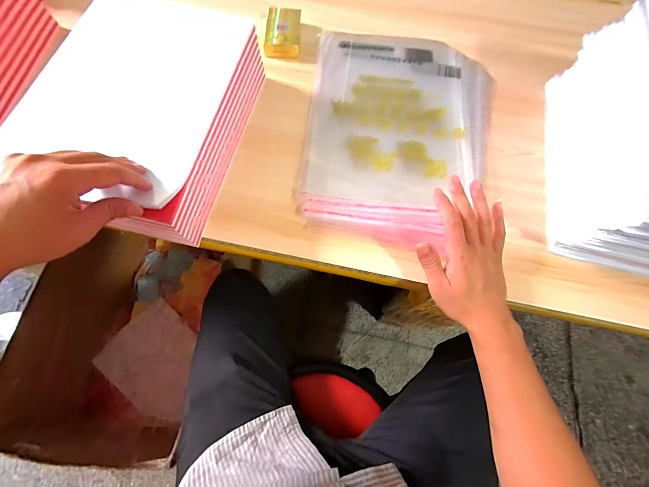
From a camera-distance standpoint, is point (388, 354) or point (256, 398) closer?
point (256, 398)

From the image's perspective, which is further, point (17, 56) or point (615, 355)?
point (615, 355)

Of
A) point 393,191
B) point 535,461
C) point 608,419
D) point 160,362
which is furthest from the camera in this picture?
point 608,419

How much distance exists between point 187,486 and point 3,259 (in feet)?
1.165

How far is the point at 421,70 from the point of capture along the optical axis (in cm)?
52.6

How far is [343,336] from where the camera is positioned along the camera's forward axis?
1130 millimetres

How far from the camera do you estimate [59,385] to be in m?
0.717

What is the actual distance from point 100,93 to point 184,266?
2.400 ft

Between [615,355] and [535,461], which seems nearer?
[535,461]

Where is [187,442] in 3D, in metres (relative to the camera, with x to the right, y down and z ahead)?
(-0.203, 0.296, 0.478)

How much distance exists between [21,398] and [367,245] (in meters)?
0.759

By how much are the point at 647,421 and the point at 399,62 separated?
1493 millimetres

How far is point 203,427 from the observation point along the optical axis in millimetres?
474

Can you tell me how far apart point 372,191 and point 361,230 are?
0.198 feet

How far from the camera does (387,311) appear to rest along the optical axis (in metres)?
0.929

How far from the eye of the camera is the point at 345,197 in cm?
43.4

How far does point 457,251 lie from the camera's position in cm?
35.6

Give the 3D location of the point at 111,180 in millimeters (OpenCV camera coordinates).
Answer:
(-180, -54, 274)

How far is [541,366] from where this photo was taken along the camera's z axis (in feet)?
3.678

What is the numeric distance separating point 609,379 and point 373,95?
1347 millimetres

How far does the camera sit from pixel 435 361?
64.2 cm

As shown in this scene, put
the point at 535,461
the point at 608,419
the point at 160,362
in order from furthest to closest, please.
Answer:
the point at 608,419
the point at 160,362
the point at 535,461

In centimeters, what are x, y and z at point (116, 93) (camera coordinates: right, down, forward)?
(-26.8, -19.4, 41.6)
